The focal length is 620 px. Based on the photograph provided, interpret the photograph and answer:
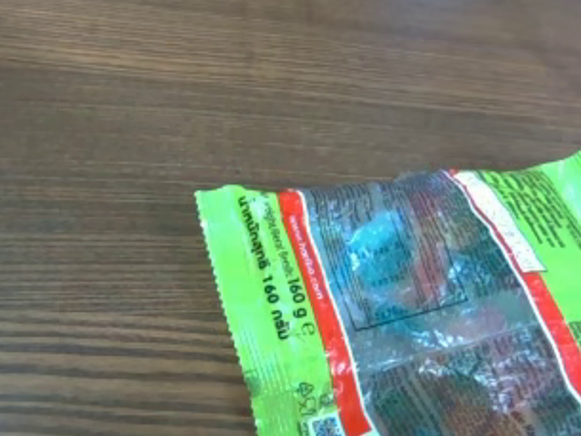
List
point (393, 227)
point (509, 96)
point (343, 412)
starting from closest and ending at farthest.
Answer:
point (343, 412)
point (393, 227)
point (509, 96)

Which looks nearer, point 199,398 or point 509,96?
point 199,398

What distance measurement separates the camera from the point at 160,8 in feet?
1.01

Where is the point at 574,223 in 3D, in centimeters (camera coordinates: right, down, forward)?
(10.8, 0.3, 26.0)

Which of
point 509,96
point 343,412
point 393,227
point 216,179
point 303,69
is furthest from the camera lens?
point 509,96

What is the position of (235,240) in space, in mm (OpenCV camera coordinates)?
(-20, 8, 220)

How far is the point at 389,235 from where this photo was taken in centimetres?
23.4

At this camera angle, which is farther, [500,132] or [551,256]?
[500,132]

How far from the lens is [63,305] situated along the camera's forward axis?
0.21 metres

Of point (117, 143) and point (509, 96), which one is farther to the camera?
point (509, 96)

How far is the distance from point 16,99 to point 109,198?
0.06 metres

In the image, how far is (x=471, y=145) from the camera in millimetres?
315

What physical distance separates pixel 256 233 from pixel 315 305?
0.108 feet

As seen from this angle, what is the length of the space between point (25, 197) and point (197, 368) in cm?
9.3

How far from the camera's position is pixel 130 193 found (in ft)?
0.79

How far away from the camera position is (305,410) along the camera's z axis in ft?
0.66

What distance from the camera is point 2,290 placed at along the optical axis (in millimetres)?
202

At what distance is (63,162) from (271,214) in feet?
0.28

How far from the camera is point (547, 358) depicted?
0.22m

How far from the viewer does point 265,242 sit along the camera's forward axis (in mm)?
224

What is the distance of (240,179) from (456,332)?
0.337ft

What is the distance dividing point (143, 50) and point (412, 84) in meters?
0.13

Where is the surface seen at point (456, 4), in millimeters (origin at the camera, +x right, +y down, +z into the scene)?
(91, -120, 379)
